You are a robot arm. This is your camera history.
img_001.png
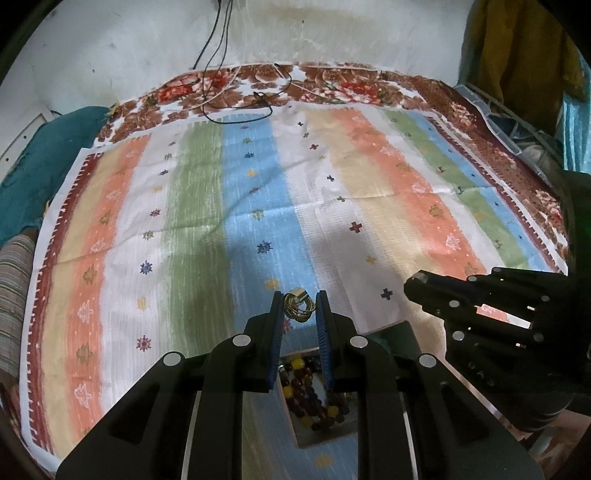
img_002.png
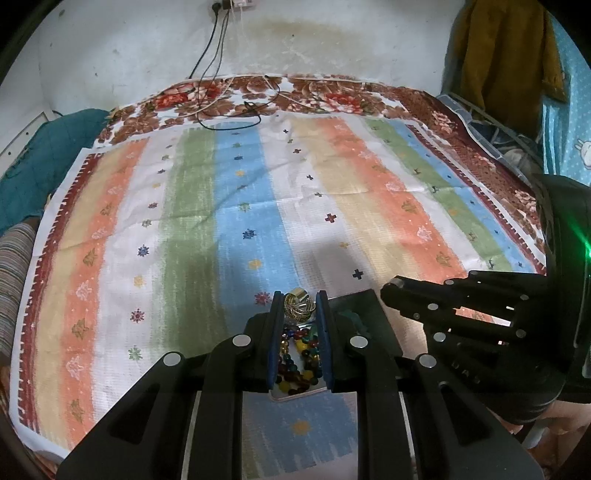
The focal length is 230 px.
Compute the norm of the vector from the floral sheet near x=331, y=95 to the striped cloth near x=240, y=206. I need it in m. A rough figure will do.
0.69 m

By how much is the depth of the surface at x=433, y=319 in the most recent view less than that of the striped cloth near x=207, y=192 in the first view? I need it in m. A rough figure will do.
0.27 m

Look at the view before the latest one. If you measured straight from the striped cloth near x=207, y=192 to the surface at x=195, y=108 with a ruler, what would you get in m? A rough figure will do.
0.43 m

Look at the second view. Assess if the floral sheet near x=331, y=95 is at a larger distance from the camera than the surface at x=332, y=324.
yes

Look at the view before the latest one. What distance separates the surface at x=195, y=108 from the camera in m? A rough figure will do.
0.58 m

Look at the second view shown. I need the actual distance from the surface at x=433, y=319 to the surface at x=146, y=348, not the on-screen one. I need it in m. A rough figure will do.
0.31 m

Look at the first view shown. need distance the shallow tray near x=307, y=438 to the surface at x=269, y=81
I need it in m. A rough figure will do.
0.94 m

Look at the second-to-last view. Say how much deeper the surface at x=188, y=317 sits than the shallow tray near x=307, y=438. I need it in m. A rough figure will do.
0.07 m

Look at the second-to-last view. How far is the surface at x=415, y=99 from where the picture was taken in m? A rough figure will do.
0.71 m

